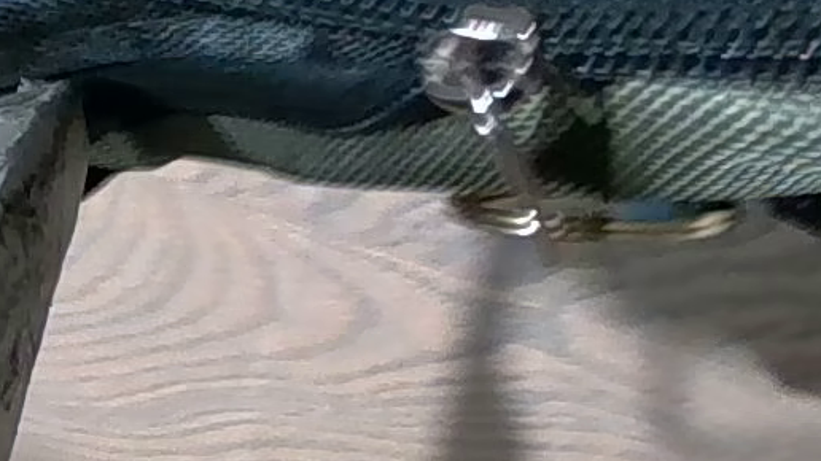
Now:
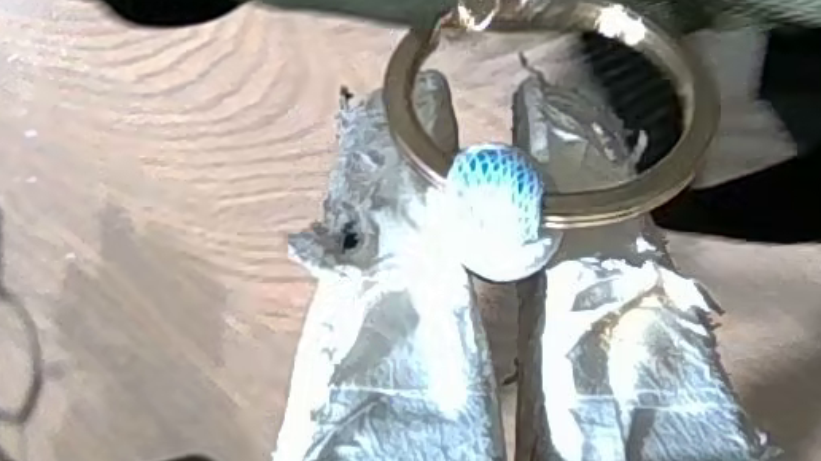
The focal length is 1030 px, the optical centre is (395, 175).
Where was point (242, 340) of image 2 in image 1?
out of view
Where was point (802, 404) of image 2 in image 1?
out of view
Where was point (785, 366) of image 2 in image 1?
out of view
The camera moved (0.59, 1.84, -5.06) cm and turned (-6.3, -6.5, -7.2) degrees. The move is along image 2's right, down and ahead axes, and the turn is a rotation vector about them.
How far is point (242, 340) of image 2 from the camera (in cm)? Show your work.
In image 1: out of view, so can't triangulate
Depth ~ 44.9 cm
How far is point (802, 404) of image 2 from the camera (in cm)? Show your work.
In image 1: out of view, so can't triangulate
Depth ~ 28.1 cm
